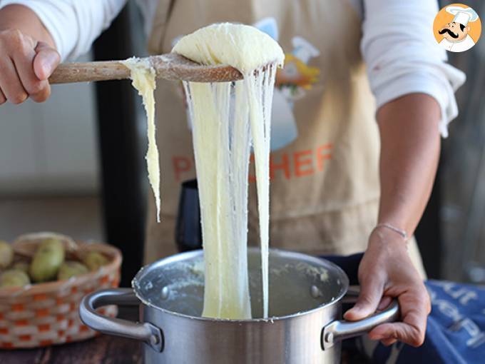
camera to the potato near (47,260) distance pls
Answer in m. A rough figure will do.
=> 1.5
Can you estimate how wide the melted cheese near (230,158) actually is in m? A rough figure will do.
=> 0.1
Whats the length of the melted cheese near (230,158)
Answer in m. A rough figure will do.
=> 0.4
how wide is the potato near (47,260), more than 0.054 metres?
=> no
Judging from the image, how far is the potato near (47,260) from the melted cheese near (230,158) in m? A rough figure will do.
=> 0.3
